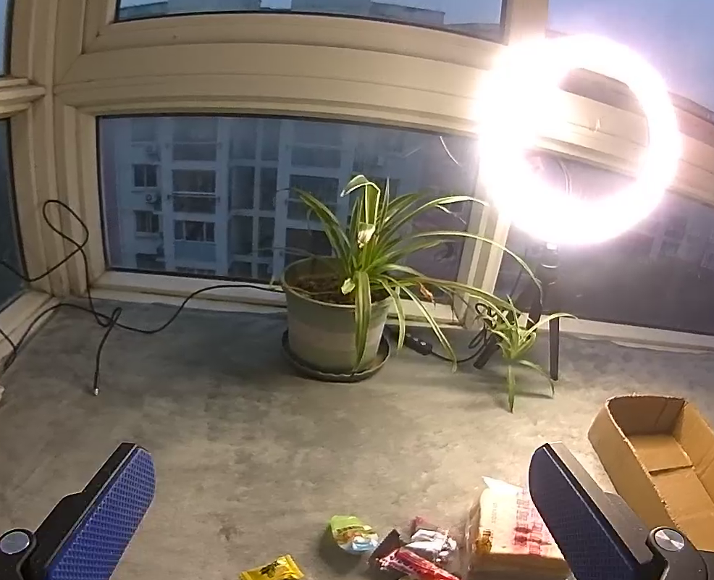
How far do you reckon the yellow packet near [272, 576] is from point [292, 285] (cm)? No need to be exact. Leave out the unit.
Answer:
37
From where the camera sits, does the yellow packet near [272, 576] lie nearer than point [603, 573]?
Answer:
no
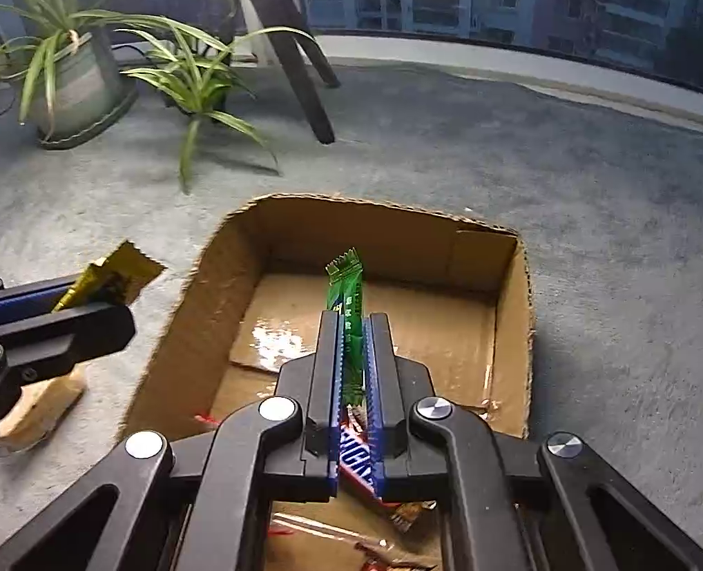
How far do you reckon point [276, 517] is from the cardboard box near [515, 333] (cm)? No need to be exact. Leave out the unit.
Answer:
16
From where the camera sits, does the cardboard box near [515, 333] lie nearer than point [41, 53]?
Answer:
yes
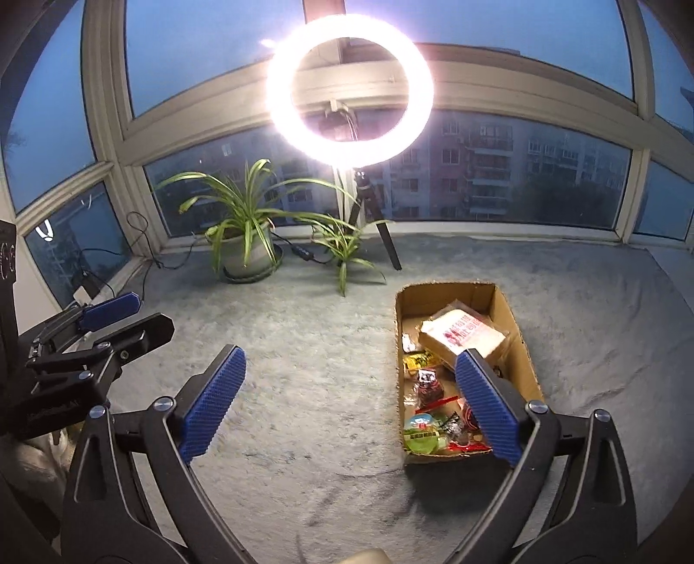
How far do you reckon the yellow packet near [419, 359] is from the cardboard box near [518, 347] (cm)? No need to be exact. Leave out the unit.
Answer:
14
From where the camera sits, does the round green-lidded cup near [423, 434] lie nearer than point [335, 197]?
Answer:
yes
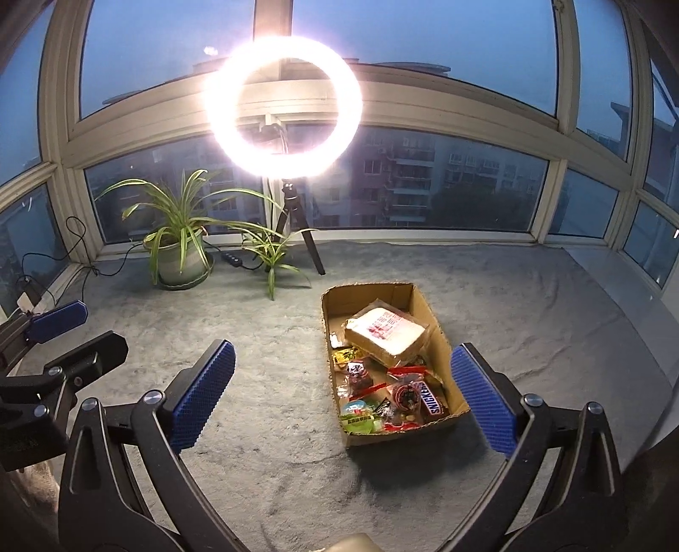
How far do you reckon the large white bread packet near [383, 330] is from the potted spider plant near [180, 250] (cm)? No need to be exact. Leave out the unit.
Answer:
43
From where the camera sits, does the green-labelled pack near [358, 418] lie nearer than the large white bread packet near [383, 330]?
Answer:
yes
